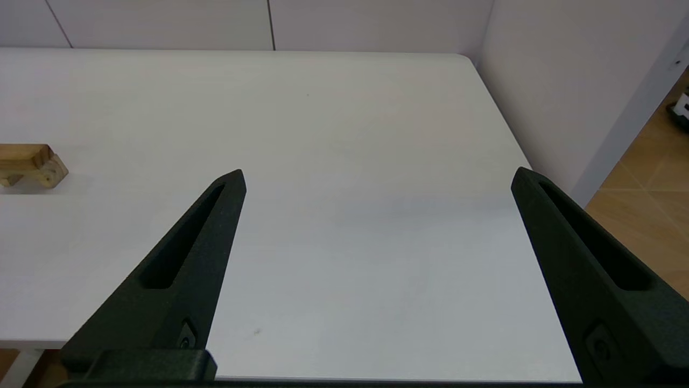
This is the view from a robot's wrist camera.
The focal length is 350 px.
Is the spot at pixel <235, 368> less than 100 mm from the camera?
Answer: no
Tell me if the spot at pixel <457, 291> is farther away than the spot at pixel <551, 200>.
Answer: yes
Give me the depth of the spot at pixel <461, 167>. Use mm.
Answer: roughly 423 mm
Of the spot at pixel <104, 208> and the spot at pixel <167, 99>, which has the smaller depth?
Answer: the spot at pixel <104, 208>
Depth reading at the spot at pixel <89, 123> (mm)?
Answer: roughly 486 mm
